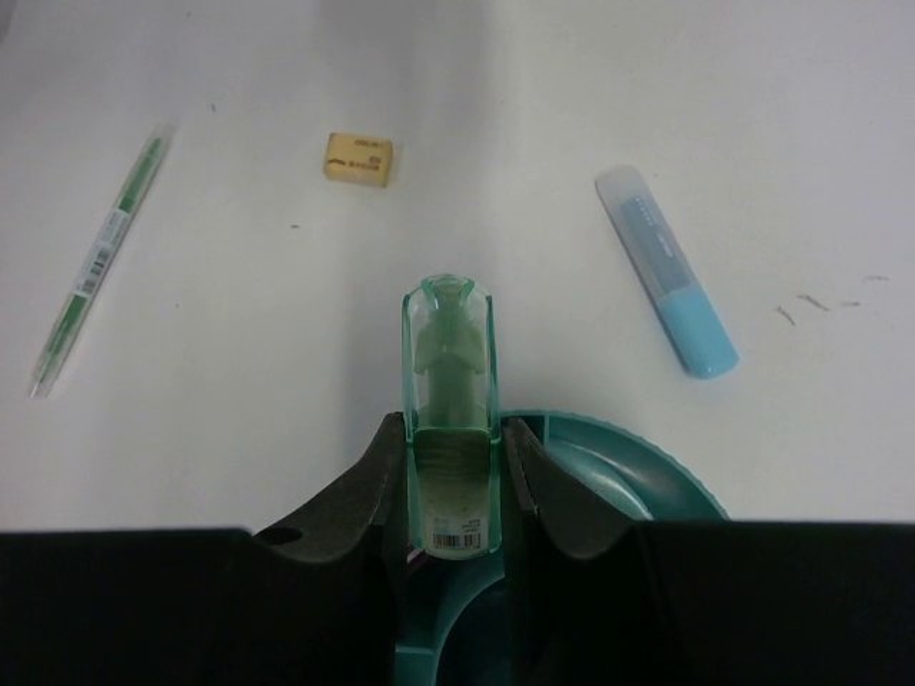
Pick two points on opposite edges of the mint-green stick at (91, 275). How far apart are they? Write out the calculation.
Actual span ~ 15.4 cm
Endpoints: (33, 396), (164, 126)
Span in pixels = sqrt((164 - 33)**2 + (396 - 126)**2) = 300 px
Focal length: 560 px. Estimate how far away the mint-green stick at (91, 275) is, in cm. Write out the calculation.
Distance = focal length * actual span / span in pixels = 560 * 15.4 / 300 = 28.7 cm
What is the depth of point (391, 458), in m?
0.112
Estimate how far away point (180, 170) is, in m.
0.297
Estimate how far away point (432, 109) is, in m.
0.310
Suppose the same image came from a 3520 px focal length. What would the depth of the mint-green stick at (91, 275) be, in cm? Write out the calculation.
Distance = focal length * actual span / span in pixels = 3520 * 15.4 / 300 = 180.7 cm
